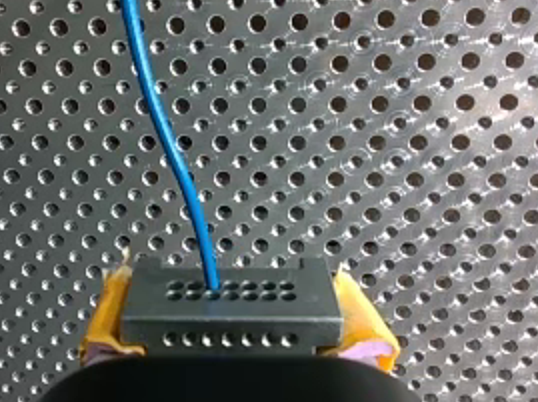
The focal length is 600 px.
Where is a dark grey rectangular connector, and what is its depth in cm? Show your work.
Location: (271, 315)
Edges: (125, 307), (337, 307)
Size in the image = 337 - 125 = 212 px
Physical size ~ 3.9 cm
Distance = focal length * physical size / size in the image = 600 * 3.9 / 212 = 11.0 cm
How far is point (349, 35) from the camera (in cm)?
28.8
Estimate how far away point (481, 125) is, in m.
0.300
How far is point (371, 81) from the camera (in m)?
0.295
